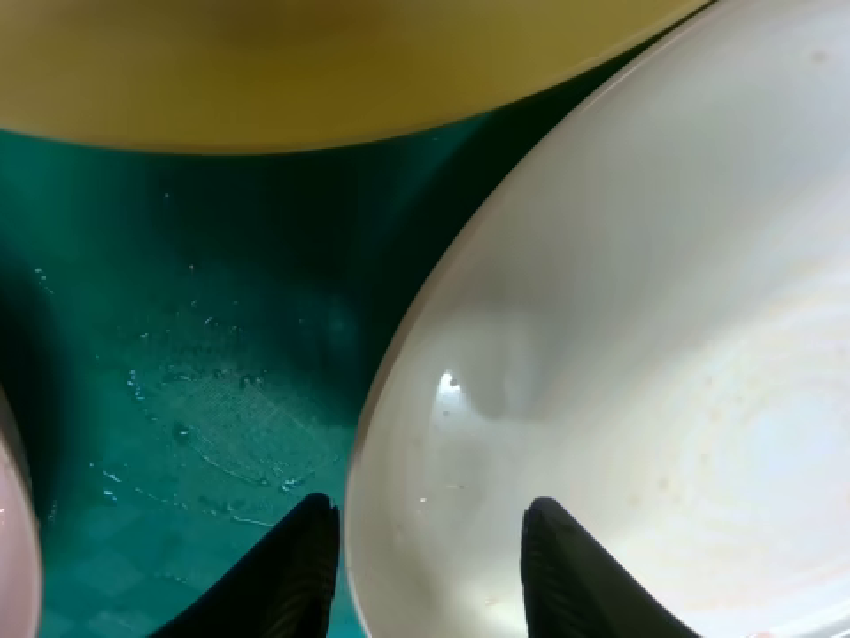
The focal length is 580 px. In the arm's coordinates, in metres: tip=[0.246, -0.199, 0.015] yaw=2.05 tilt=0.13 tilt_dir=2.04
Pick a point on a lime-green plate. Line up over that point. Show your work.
Lime-green plate: at (305, 71)
Where the gripper would land: (415, 466)
Error right in the image ≈ -0.015 m
Error up in the image ≈ 0.068 m
Image right, in the arm's axes = (cos(yaw), sin(yaw)) = (cos(2.05), sin(2.05)) = (-0.461, 0.887)
Image up, in the arm's axes = (-sin(yaw), cos(yaw)) = (-0.887, -0.461)
Move = error right × image right + error up × image up = -0.015 × (-0.461, 0.887) + 0.068 × (-0.887, -0.461) = (-0.053, -0.045) m
New position = tip + move = (0.246, -0.199) + (-0.053, -0.045) = (0.193, -0.244) m
Length of the move = √((-0.053)² + (-0.045)²) = 0.070 m
Already lined up (within 0.02 m)? 0.070 ≥ 0.02, so no
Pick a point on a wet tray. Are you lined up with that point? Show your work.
Wet tray: at (181, 303)
Where the gripper would land: (415, 466)
Error right in the image ≈ -0.038 m
Error up in the image ≈ 0.032 m
Image right, in the arm's axes = (cos(yaw), sin(yaw)) = (cos(2.05), sin(2.05)) = (-0.461, 0.887)
Image up, in the arm's axes = (-sin(yaw), cos(yaw)) = (-0.887, -0.461)
Move = error right × image right + error up × image up = -0.038 × (-0.461, 0.887) + 0.032 × (-0.887, -0.461) = (-0.011, -0.048) m
New position = tip + move = (0.246, -0.199) + (-0.011, -0.048) = (0.235, -0.247) m
Length of the move = √((-0.011)² + (-0.048)²) = 0.049 m
Lined up (within 0.02 m)? 0.049 ≥ 0.02, so no
